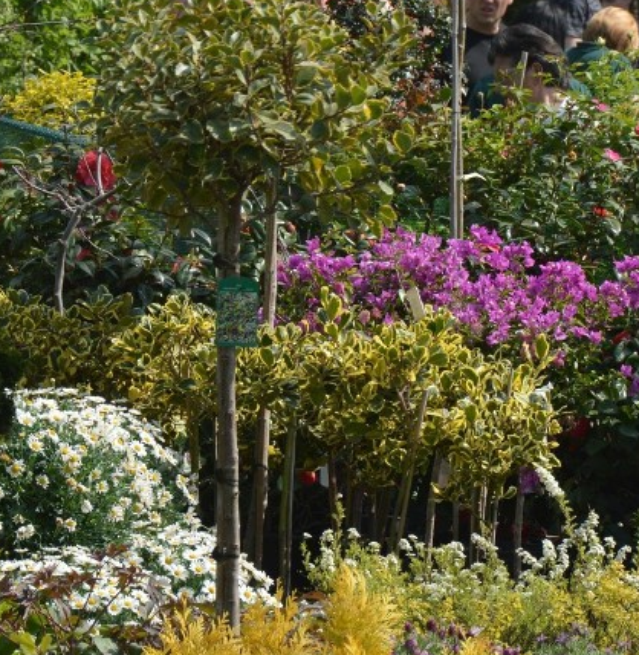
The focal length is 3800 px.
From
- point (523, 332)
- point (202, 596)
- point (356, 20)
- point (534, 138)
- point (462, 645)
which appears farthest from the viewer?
point (356, 20)

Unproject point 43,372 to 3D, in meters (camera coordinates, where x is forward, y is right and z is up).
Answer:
(11.17, -0.81, -0.13)

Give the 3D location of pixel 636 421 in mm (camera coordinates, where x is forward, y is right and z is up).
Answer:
(11908, 990, -294)

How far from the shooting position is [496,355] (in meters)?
11.2

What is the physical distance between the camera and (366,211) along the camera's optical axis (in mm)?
9197

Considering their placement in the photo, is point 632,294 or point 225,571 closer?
point 225,571

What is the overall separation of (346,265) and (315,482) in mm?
691

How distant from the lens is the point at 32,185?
1222 centimetres

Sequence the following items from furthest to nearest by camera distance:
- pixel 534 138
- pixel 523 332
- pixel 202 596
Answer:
1. pixel 534 138
2. pixel 523 332
3. pixel 202 596

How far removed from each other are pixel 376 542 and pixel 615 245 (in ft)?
13.4

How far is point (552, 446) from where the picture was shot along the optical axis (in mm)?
10561

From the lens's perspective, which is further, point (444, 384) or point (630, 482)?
point (630, 482)

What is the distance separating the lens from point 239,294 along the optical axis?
8.16m

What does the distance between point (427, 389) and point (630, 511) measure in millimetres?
2102

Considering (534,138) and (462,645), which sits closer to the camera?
(462,645)

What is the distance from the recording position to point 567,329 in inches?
470

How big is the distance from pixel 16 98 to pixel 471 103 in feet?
7.67

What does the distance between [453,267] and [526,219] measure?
2.06m

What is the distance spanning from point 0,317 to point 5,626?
448cm

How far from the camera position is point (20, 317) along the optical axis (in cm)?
1142

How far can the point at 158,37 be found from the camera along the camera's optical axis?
27.9ft

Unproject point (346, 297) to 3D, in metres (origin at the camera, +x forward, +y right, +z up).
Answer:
(11.82, 0.08, 0.09)

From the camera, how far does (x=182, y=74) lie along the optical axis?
26.7ft
